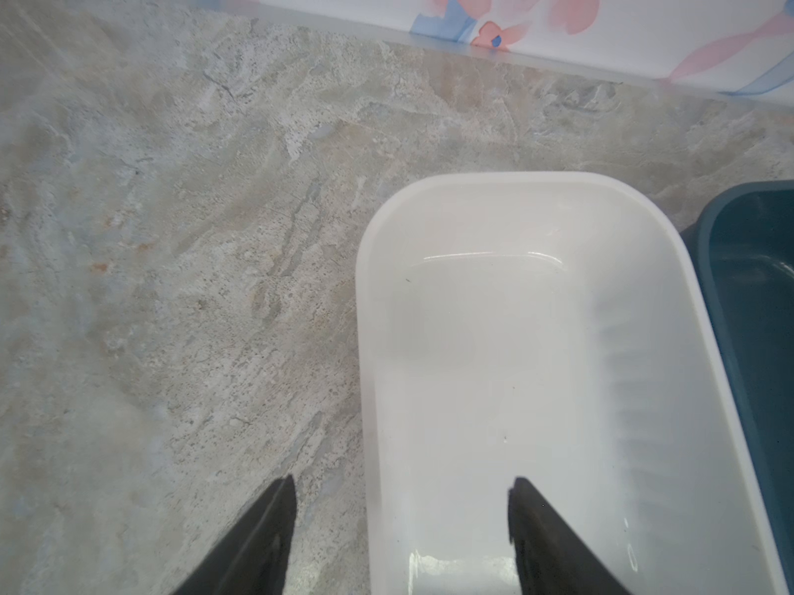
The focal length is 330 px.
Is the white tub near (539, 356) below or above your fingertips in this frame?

Above

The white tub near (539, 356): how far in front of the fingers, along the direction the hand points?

10.9 centimetres

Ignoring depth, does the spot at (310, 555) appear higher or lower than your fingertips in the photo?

Lower

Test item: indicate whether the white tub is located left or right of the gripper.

Right

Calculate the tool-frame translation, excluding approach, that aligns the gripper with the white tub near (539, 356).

8.7 centimetres right; 3.2 centimetres down

